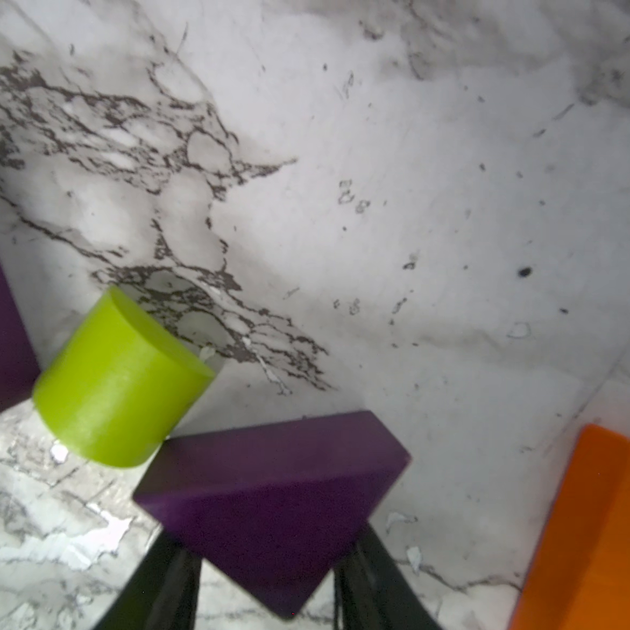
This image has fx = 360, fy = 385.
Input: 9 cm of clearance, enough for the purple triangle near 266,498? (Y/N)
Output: Y.
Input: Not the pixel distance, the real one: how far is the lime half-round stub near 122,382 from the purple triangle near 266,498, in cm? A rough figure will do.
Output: My estimate is 4 cm.
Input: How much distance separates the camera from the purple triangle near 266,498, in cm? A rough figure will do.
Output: Around 7 cm.
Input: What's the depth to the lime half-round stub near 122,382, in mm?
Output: That's 82 mm.
